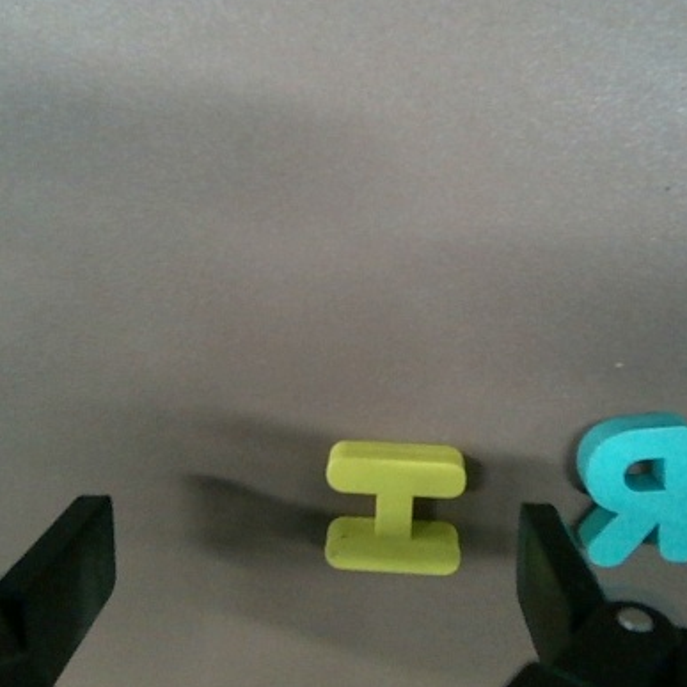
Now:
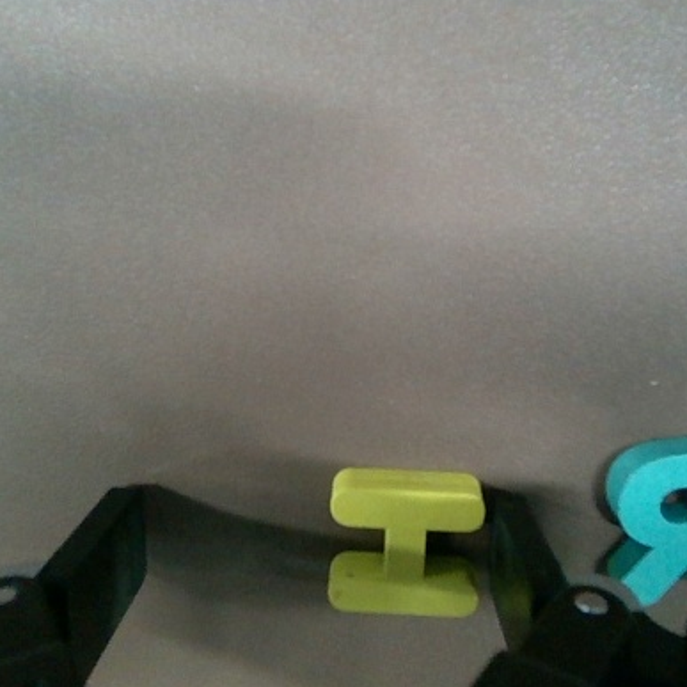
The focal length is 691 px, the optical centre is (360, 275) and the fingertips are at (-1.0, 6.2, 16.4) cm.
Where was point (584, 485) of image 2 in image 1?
[556, 457]
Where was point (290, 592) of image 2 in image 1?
[290, 551]
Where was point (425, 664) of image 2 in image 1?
[415, 617]
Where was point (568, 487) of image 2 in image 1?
[542, 458]
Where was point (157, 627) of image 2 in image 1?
[168, 584]
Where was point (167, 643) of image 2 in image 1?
[178, 599]
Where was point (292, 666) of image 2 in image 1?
[295, 619]
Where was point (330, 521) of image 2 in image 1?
[327, 487]
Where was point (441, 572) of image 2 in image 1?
[426, 533]
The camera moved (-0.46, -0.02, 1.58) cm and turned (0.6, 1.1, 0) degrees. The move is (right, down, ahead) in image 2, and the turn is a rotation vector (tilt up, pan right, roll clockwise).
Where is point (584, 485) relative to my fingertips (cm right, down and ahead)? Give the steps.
In image 1: (556, 457)
Lens distortion: small
Without the rotation = (556, 457) rotated by (-0.6, -1.1, 0) degrees = (542, 464)
Shift in x = 542 - 584 = -42 px
Pixels from centre = 542 - 360 = 182 px
Depth = (focal length × move right - pixels from centre × move ahead) / shift = (691 × (-0.46) - 182 × 1.58) / (-42) = (-317.86 - 287.56) / (-42) = -605.42 / (-42) = 14.4 cm
Right of the camera = (x - centre x) × depth / focal length = (584 - 360) × 14.4 / 691 = 4.7 cm
Down from the camera = (y - centre y) × depth / focal length = (485 - 275) × 14.4 / 691 = 4.4 cm
Offset = (right, down, depth) - fingertips = (4.7, 4.4, 14.4) - (-1.0, 6.2, 16.4) = (5.7, -1.8, -2.0) cm
If I closed now, would that point be between the fingertips? no
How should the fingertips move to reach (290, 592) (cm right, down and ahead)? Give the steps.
In image 1: (290, 551)
Lens distortion: small
Without the rotation = (290, 551) rotated by (-0.6, -1.1, 0) degrees = (276, 560)
Shift in y = 560 - 592 = -32 px
Pixels from centre = 560 - 275 = 285 px
Depth = (focal length × move down - pixels from centre × move ahead) / shift = (691 × (-0.02) - 285 × 1.58) / (-32) = (-13.82 - 450.3) / (-32) = -464.12 / (-32) = 14.5 cm
Right of the camera = (x - centre x) × depth / focal length = (290 - 360) × 14.5 / 691 = -1.5 cm
Down from the camera = (y - centre y) × depth / focal length = (592 - 275) × 14.5 / 691 = 6.7 cm
Offset = (right, down, depth) - fingertips = (-1.5, 6.7, 14.5) - (-1.0, 6.2, 16.4) = (-0.5, 0.5, -1.9) cm
If I closed now, would that point be between the fingertips? yes
